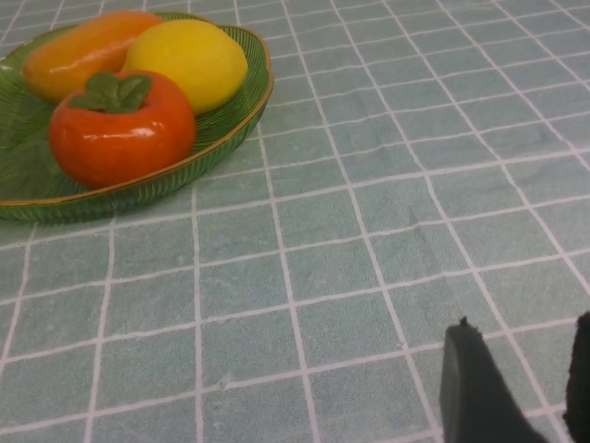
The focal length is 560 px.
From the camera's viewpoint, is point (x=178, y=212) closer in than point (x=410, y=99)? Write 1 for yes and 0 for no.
1

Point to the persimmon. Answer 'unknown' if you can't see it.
(x=121, y=130)

